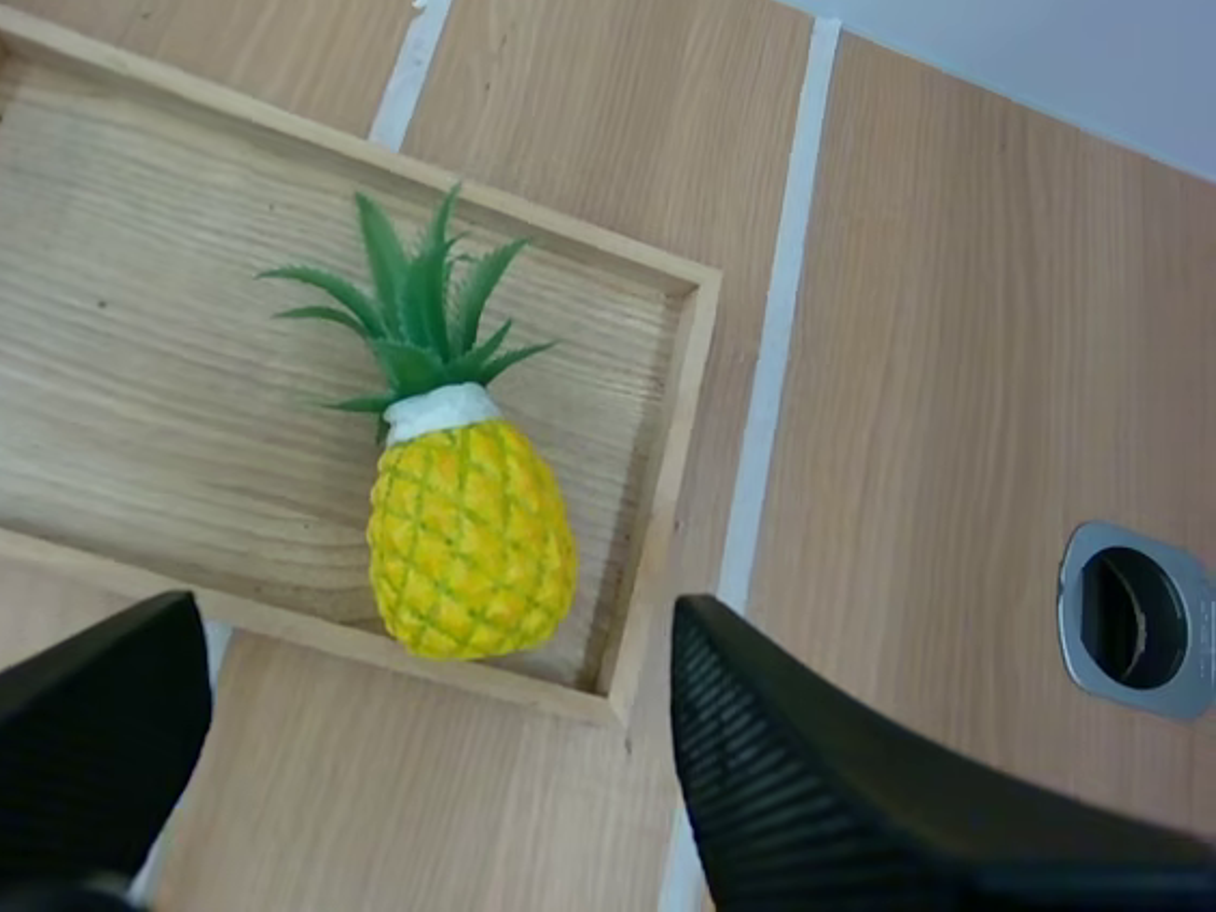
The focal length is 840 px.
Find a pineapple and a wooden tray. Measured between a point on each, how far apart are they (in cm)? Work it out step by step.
Pineapple: pixel (473, 546), depth ≈ 21.2 cm
Wooden tray: pixel (76, 389), depth ≈ 25.3 cm
Gap across the image ≈ 13.0 cm
Depth gap = 25.3 - 21.2 = 4.1 cm
Total distance = √(gap across the image² + depth gap²) = √(13.0² + 4.1²) = 13.6 cm
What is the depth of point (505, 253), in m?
0.246
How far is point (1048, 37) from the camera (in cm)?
34.8
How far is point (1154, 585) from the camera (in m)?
0.337
